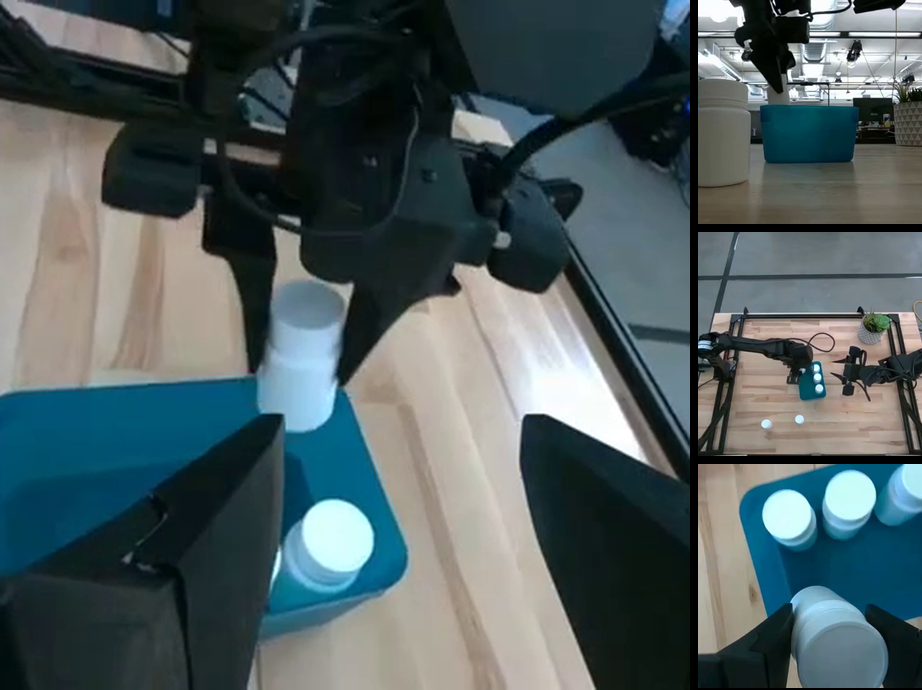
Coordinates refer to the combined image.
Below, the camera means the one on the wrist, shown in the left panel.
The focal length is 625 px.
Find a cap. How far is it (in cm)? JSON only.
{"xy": [307, 313], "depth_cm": 27.9}
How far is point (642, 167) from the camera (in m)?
3.338
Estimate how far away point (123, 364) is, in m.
0.397
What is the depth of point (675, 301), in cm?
252.3
